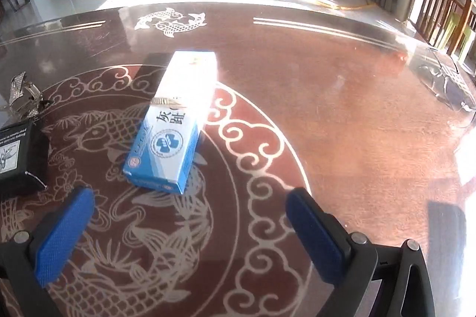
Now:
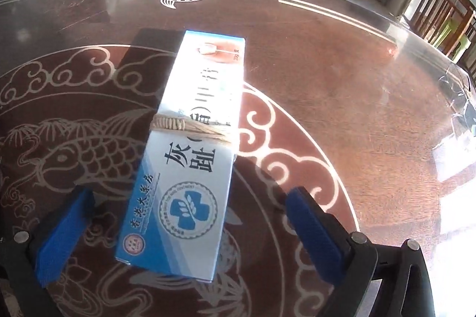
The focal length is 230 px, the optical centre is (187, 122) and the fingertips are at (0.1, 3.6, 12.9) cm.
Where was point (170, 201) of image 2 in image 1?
[157, 139]
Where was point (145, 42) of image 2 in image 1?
[151, 61]
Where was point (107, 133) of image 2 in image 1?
[126, 116]
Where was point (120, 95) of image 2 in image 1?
[134, 94]
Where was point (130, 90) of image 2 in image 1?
[141, 91]
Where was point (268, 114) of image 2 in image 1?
[231, 99]
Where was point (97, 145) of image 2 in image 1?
[119, 123]
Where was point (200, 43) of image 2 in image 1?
[183, 58]
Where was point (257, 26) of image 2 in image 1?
[231, 44]
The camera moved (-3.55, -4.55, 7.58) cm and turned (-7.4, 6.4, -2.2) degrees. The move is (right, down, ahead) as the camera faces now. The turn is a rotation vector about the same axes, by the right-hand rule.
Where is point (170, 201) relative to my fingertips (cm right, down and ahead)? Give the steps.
Match in image 1: (157, 139)
Lens distortion: small
Without the rotation = (157, 139) rotated by (7.4, -6.4, 2.2) degrees = (130, 108)
Disparity in y = 108 - 201 = -93 px
Pixels from centre = 108 - 122 = -14 px
Depth = (focal length × move down - pixels from centre × move ahead) / disparity = (230 × (-4.55) - (-14) × 7.58) / (-93) = (-1046.5 - (-106.12)) / (-93) = -940.38 / (-93) = 10.1 cm
Right of the camera ≈ -0.8 cm
Down from the camera ≈ 3.7 cm
Offset = (right, down, depth) - fingertips = (-0.8, 3.7, 10.1) - (0.1, 3.6, 12.9) = (-0.9, 0.1, -2.8) cm
Would the fingertips close on that exact spot? maybe
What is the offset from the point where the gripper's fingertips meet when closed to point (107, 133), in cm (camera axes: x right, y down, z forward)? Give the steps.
Match in image 1: (126, 116)
Lens distortion: small
Without the rotation = (126, 116) rotated by (7.4, -6.4, 2.2) degrees = (97, 82)
Disparity in y = 82 - 133 = -51 px
Pixels from centre = 82 - 122 = -40 px
Depth = (focal length × move down - pixels from centre × move ahead) / disparity = (230 × (-4.55) - (-40) × 7.58) / (-51) = (-1046.5 - (-303.2)) / (-51) = -743.3 / (-51) = 14.6 cm
Right of the camera ≈ -5.3 cm
Down from the camera ≈ 0.7 cm
Offset = (right, down, depth) - fingertips = (-5.3, 0.7, 14.6) - (0.1, 3.6, 12.9) = (-5.4, -2.9, 1.7) cm
Would the fingertips close on that exact spot? no
